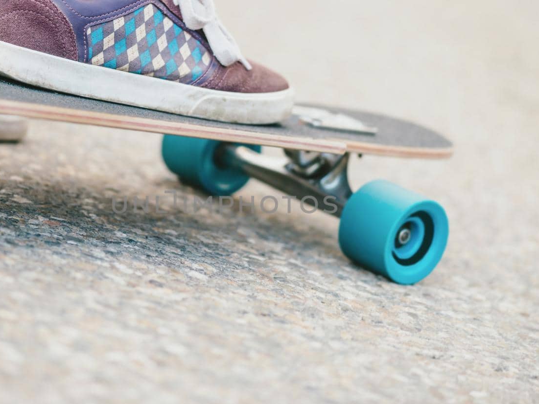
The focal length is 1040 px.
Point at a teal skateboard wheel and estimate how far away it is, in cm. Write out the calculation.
Pixel: (393, 232)
Edge pixels: (343, 208), (442, 255)
Size in the image = √((442 − 343)² + (255 − 208)²) = 110 px
True size ≈ 8.3 cm
Depth = focal length × true size / size in the image = 1040 × 8.3 / 110 = 78.5 cm
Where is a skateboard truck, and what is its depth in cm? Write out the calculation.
Pixel: (324, 177)
Edge pixels: (164, 137), (444, 247)
Size in the image = √((444 − 164)² + (247 − 137)²) = 301 px
True size ≈ 23.5 cm
Depth = focal length × true size / size in the image = 1040 × 23.5 / 301 = 81.2 cm
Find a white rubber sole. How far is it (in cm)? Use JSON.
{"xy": [124, 84], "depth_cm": 69.5}
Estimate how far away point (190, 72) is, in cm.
71.8
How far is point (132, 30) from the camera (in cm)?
69.2
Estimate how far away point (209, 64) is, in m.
0.73
